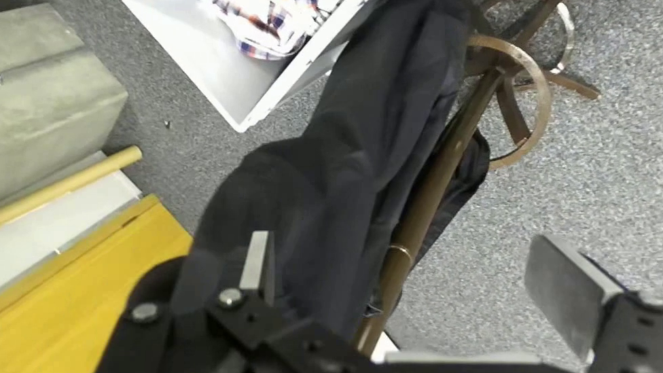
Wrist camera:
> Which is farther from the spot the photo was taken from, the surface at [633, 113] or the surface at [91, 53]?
That's the surface at [91, 53].
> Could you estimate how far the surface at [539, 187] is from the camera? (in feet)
The surface at [539, 187] sits about 5.0 feet away.
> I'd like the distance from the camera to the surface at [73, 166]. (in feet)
About 8.0 feet.
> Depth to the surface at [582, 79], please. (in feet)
It's 4.4 feet away.
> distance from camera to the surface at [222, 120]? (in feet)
6.7 feet or so.
